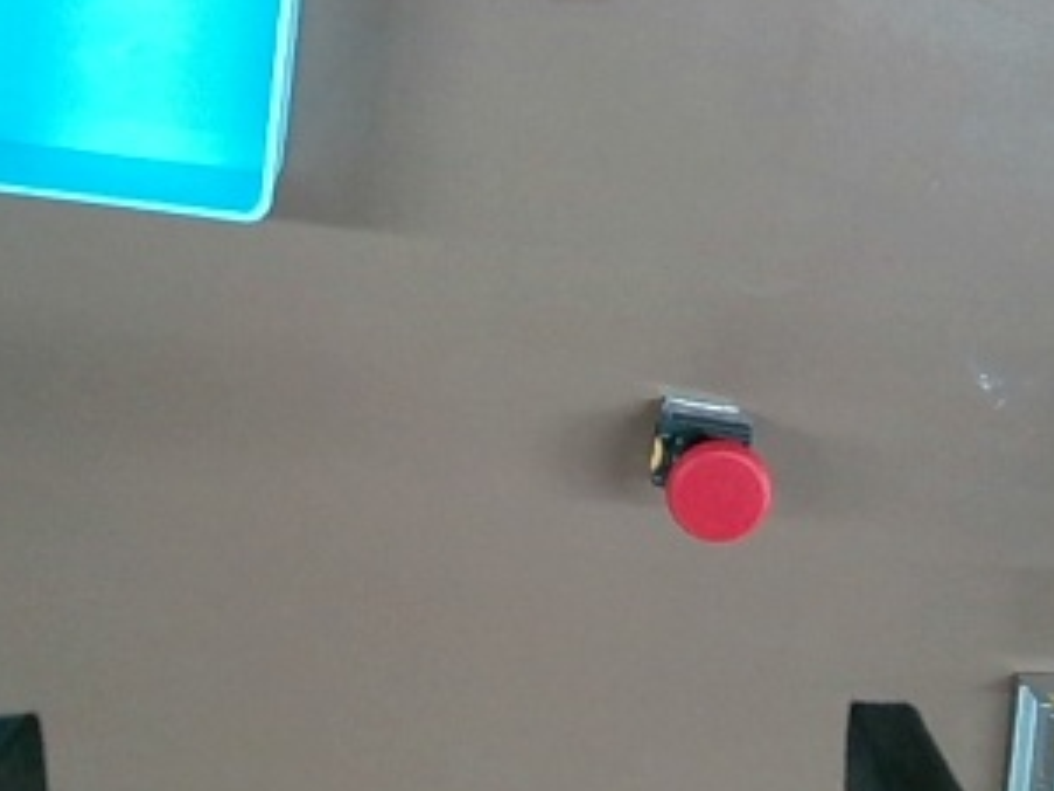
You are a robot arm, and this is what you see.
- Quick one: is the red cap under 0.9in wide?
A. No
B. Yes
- A
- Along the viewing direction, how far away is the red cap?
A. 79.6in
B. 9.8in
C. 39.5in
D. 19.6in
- D
